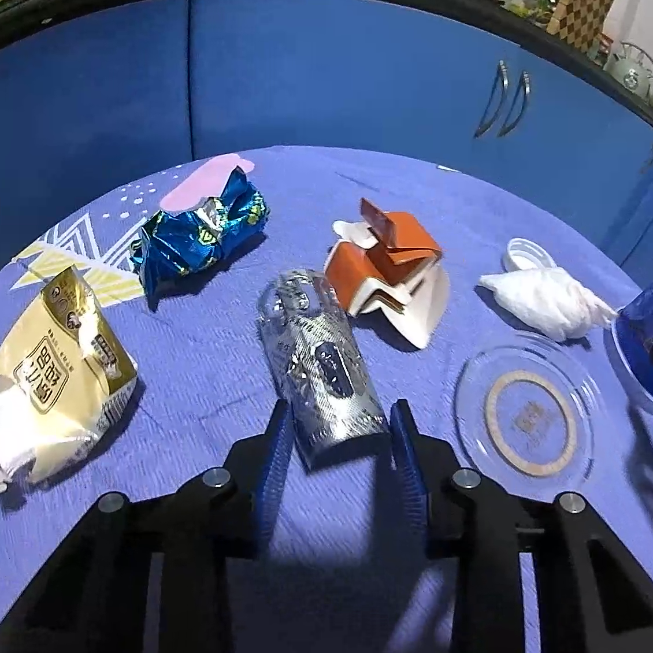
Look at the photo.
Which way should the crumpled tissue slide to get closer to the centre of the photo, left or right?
Left
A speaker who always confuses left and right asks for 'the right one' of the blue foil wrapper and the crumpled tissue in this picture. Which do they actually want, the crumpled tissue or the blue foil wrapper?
The blue foil wrapper
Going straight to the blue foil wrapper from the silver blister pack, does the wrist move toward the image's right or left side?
Left
